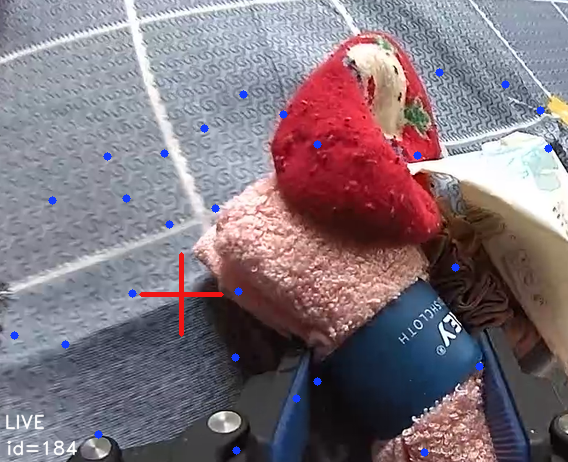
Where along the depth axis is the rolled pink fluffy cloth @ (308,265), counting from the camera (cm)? about 11.1 cm
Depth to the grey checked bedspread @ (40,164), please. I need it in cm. about 14.4 cm
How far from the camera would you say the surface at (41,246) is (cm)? about 13.3 cm
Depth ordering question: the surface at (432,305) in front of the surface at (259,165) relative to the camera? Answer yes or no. yes
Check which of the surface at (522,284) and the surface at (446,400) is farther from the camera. the surface at (522,284)
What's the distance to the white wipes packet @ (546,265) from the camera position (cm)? about 11.5 cm
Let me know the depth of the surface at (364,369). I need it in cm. about 10.6 cm
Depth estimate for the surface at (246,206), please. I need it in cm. about 11.9 cm
